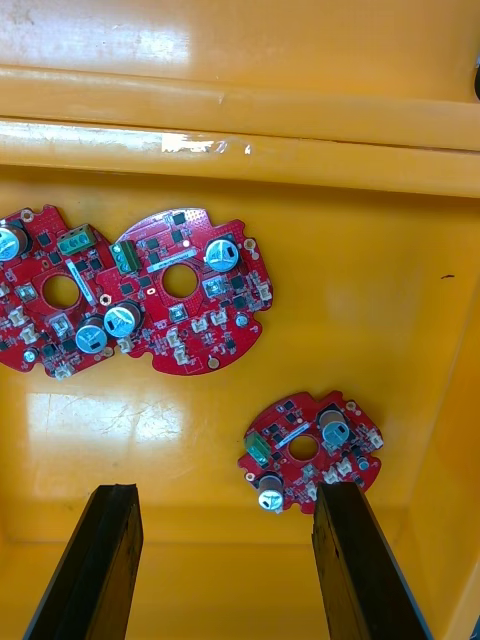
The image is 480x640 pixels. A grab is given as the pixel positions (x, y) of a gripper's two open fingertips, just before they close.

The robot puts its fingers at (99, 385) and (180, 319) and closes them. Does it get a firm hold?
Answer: No

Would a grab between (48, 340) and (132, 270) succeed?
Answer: No

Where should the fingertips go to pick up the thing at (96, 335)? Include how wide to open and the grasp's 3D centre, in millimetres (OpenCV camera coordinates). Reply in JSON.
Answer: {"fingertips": [[91, 292], [128, 354]], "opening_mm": 40, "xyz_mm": [-66, 8, 217]}

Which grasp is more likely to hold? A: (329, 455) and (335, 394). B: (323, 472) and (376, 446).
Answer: A

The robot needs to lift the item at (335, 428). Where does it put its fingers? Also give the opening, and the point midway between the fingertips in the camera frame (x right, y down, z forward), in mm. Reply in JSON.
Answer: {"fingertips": [[305, 439], [360, 412]], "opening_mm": 38, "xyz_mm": [63, 72, 243]}

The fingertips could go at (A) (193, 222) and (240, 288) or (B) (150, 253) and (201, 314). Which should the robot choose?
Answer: A

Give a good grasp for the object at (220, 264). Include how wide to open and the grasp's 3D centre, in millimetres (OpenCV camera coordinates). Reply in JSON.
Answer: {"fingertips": [[186, 261], [258, 248]], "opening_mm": 39, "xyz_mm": [-4, -29, 209]}

